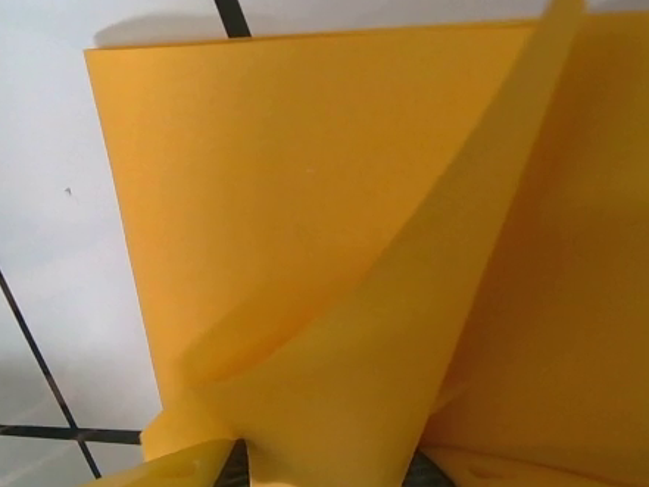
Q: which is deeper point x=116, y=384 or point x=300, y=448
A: Point x=116, y=384.
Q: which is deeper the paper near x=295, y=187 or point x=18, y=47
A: Point x=18, y=47.
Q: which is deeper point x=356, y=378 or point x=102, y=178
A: Point x=102, y=178.
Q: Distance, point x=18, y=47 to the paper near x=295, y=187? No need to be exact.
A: 6 cm.
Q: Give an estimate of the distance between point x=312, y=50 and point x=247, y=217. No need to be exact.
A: 3 cm.
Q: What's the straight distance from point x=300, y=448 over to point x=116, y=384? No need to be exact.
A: 6 cm.
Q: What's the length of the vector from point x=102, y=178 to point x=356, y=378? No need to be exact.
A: 6 cm.
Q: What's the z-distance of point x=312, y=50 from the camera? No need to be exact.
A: 7 cm.
